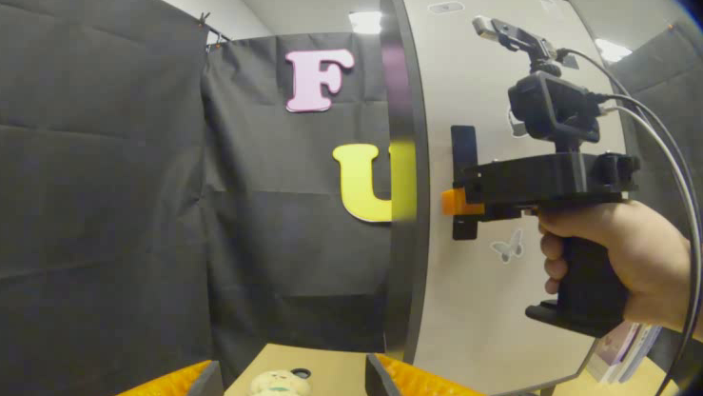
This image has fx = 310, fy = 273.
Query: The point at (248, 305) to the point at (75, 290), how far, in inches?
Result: Estimated: 27.8 inches.
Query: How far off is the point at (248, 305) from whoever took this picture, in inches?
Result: It's 45.1 inches away.
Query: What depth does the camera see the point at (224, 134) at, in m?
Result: I'd estimate 1.143 metres.
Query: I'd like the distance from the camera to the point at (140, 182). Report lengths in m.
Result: Close to 0.873 metres.
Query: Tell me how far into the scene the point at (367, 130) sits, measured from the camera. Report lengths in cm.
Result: It's about 122.8 centimetres away.
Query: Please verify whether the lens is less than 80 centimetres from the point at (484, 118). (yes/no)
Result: Yes.
